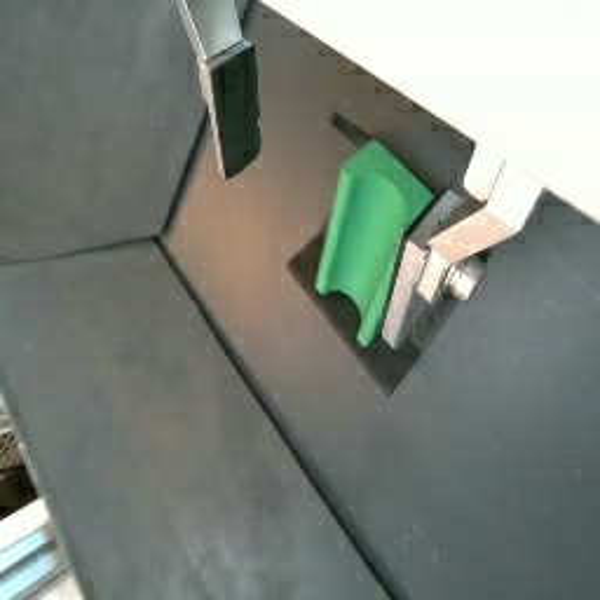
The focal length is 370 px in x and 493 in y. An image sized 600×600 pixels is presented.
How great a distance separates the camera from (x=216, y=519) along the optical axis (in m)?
0.347

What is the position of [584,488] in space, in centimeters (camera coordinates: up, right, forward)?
(-9.9, 20.3, 25.3)

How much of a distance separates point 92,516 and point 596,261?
1.458ft

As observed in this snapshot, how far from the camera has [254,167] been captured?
1.233ft

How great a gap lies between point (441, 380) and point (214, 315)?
0.817 feet

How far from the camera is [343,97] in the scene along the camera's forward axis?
1.051 ft

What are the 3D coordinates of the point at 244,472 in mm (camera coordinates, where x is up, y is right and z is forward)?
(-129, -48, 362)

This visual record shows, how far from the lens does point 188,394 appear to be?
39.0 cm

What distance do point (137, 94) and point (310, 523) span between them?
37.1 cm

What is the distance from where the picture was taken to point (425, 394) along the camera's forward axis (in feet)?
0.999

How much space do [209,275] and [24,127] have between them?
0.744ft

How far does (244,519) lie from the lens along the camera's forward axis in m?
0.347

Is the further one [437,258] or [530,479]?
[530,479]

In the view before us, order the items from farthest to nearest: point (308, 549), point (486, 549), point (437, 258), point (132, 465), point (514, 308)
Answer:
point (132, 465)
point (308, 549)
point (486, 549)
point (514, 308)
point (437, 258)

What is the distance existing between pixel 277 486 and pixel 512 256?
0.255 meters

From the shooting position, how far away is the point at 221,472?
1.189 feet

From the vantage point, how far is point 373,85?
30.6cm

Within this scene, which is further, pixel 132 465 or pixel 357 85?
pixel 132 465

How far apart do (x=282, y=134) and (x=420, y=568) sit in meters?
0.324

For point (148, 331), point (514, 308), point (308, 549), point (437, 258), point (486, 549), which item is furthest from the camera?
point (148, 331)

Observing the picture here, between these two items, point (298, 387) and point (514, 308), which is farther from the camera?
point (298, 387)

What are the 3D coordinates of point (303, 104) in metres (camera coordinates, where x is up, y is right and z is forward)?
(0.137, 0.010, 0.341)

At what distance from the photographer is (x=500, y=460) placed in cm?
27.9
